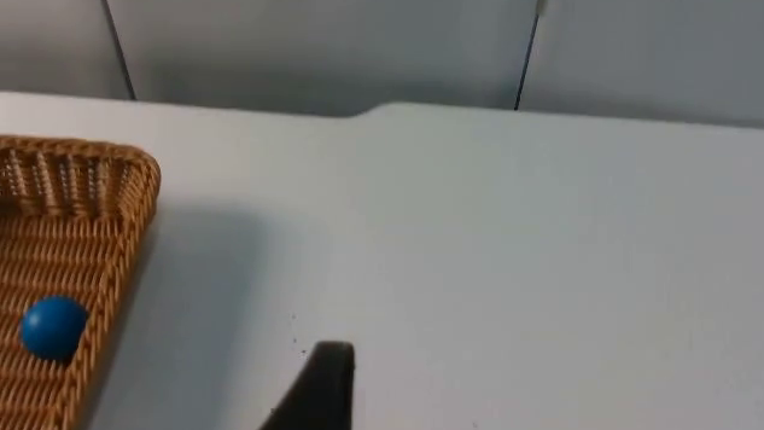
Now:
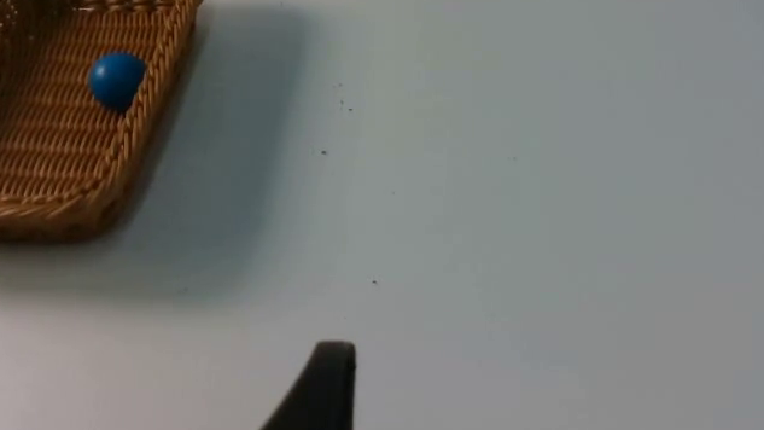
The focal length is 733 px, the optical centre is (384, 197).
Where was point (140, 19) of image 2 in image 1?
[82, 228]
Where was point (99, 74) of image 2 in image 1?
[32, 324]
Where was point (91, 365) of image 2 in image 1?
out of view
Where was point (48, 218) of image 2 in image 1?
out of view
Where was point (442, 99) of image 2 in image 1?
[403, 333]
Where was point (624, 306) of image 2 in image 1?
out of view
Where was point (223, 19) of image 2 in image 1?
[173, 222]
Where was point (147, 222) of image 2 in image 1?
out of view
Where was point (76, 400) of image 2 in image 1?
out of view
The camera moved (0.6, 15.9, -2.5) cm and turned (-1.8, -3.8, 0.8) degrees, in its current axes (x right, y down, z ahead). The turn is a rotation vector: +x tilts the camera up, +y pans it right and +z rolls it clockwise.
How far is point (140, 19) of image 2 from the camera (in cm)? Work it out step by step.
Match in image 1: (82, 228)
Lens distortion: small
Corrected for the turn = (82, 228) rotated by (1.8, 3.8, -0.8) degrees = (138, 208)
Parallax in y = 208 − 19 = 189 px
Pixels from centre = 208 − 197 = 11 px
Depth = (focal length × move down − pixels from centre × move ahead) ÷ parallax = (733 × 15.9 − 11 × (-2.5)) ÷ 189 = (11654.7 − (-27.5)) ÷ 189 = 11682.2 ÷ 189 = 61.8 cm
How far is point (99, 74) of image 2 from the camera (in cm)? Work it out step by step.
Match in image 1: (32, 324)
Lens distortion: small
Corrected for the turn = (32, 324) rotated by (1.8, 3.8, -0.8) degrees = (93, 302)
Parallax in y = 302 − 74 = 228 px
Pixels from centre = 302 − 197 = 105 px
Depth = (focal length × move down − pixels from centre × move ahead) ÷ parallax = (733 × 15.9 − 105 × (-2.5)) ÷ 228 = (11654.7 − (-262.5)) ÷ 228 = 11917.2 ÷ 228 = 52.3 cm
